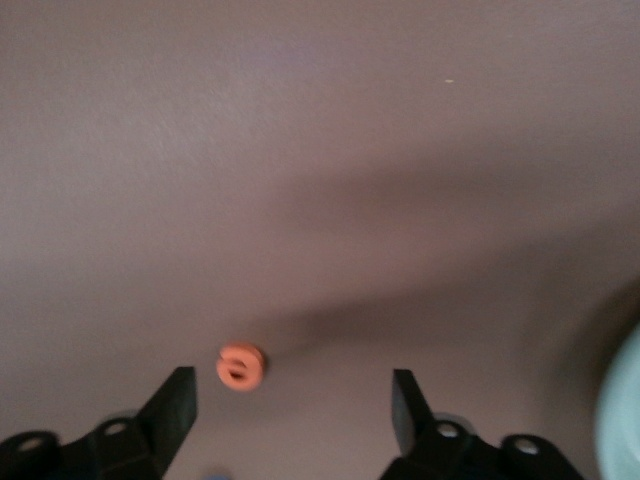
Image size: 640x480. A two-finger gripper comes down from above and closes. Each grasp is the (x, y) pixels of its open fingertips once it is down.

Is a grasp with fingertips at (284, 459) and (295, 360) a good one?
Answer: No

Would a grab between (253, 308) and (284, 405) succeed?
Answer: No

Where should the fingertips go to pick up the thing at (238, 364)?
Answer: [[204, 346], [281, 379]]

